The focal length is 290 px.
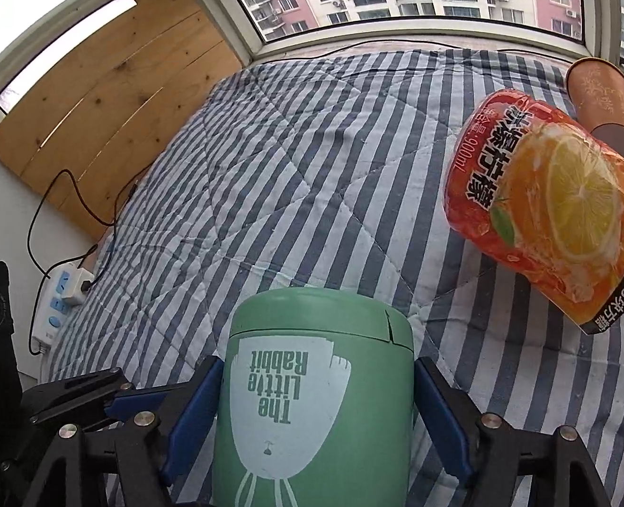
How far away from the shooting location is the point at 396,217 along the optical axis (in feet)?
0.598

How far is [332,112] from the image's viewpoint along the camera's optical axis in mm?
278

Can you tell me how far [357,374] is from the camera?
82 mm

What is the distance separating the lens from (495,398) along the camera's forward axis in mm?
106

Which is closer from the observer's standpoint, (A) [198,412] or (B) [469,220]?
(A) [198,412]

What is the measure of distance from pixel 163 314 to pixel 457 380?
0.710ft

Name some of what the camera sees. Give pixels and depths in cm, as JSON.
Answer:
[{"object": "striped quilt", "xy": [296, 153], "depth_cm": 26.0}, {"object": "orange bottle", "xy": [557, 218], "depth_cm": 7.8}, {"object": "green cup", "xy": [315, 427], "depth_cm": 7.3}]

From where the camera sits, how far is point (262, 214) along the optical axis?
9.06 inches

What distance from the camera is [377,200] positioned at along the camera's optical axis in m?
0.196

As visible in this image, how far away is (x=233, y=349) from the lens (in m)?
0.100

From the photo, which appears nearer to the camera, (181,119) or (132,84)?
(132,84)

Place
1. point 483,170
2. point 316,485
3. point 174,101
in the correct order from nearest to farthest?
1. point 316,485
2. point 483,170
3. point 174,101

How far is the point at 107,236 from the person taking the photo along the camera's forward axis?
365 millimetres

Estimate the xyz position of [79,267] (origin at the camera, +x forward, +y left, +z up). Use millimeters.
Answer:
(359, 373, -12)

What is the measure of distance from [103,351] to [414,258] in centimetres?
29.3

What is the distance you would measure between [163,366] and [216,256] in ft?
0.318

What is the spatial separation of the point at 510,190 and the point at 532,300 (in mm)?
73

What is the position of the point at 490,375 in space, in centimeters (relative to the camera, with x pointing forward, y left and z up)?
(11.4, -8.7, -5.7)
